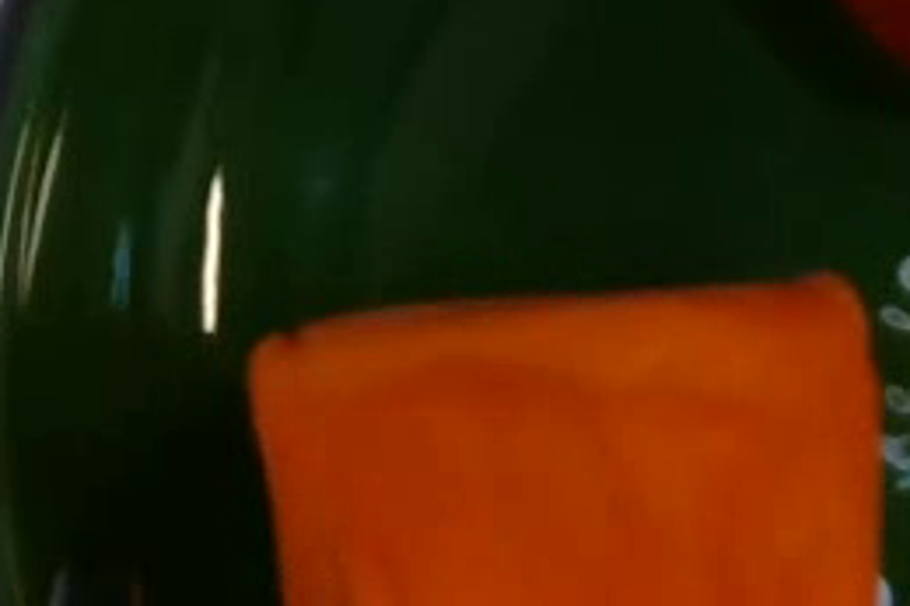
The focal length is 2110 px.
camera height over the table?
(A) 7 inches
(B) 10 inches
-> B
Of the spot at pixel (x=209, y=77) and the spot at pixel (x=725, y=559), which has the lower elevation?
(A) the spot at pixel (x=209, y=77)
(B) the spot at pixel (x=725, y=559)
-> A
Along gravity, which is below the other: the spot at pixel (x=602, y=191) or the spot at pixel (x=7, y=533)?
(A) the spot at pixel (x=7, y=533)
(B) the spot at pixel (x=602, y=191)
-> B
